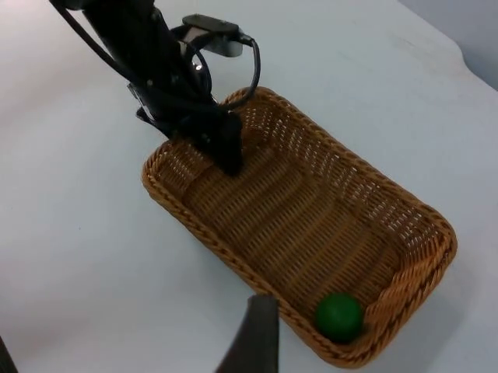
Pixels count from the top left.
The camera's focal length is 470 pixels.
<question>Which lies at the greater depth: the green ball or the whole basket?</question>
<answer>The whole basket.</answer>
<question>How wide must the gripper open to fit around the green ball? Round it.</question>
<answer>4 centimeters.</answer>
